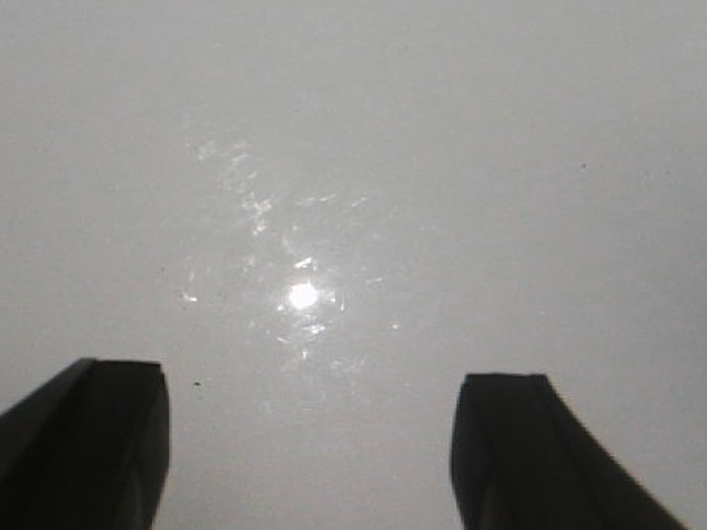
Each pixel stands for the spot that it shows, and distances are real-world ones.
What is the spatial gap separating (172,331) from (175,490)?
8.0 centimetres

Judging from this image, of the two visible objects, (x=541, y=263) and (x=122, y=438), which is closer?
(x=122, y=438)

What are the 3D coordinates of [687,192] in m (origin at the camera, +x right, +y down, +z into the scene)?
(0.175, -0.038, 0.408)

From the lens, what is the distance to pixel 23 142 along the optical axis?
17.77 inches

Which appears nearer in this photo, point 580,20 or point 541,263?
point 541,263

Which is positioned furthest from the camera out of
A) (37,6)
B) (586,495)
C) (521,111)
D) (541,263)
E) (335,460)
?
(37,6)

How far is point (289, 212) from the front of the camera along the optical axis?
41.2cm

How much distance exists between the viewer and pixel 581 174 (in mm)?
417

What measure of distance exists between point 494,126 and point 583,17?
0.359 ft

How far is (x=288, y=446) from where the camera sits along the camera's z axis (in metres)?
0.342

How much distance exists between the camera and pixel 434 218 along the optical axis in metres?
0.406

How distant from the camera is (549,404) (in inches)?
4.13

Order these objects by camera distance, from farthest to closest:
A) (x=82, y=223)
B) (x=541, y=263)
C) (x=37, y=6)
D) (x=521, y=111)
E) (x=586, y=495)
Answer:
(x=37, y=6) → (x=521, y=111) → (x=82, y=223) → (x=541, y=263) → (x=586, y=495)

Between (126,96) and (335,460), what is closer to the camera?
(335,460)

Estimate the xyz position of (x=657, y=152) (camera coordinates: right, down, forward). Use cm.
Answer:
(16.6, -6.2, 42.3)

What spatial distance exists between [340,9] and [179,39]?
0.110 metres

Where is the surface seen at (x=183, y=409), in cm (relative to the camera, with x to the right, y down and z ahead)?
(-8.0, 6.8, 35.3)

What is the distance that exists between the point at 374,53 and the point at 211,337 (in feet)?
0.713

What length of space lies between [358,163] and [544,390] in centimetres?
33.0

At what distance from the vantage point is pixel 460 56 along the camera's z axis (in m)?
0.472

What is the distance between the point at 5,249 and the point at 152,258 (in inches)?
3.32

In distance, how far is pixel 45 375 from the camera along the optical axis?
14.42 inches

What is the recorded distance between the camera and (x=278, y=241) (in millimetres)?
403
